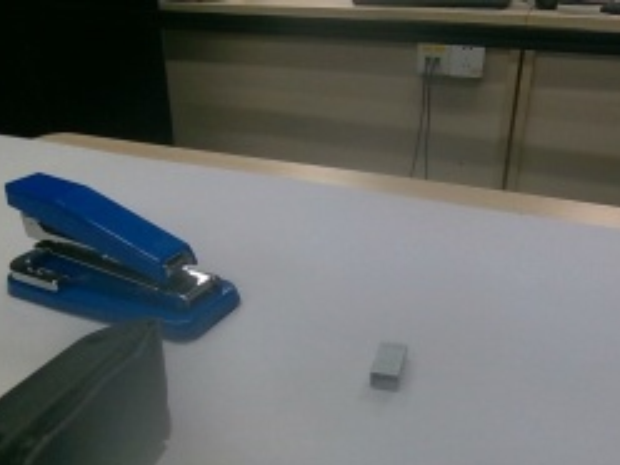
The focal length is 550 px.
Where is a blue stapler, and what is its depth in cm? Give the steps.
Location: (108, 268)
Edges: (99, 319), (131, 214)
Apparent size = √((131 − 99)² + (319 − 214)²) = 110 px
Actual size ≈ 5.7 cm
Distance = focal length × actual size / apparent size = 550 × 5.7 / 110 = 28.5 cm
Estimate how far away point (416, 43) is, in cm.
140.3
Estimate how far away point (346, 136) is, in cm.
156.9
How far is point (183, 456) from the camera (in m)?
0.209
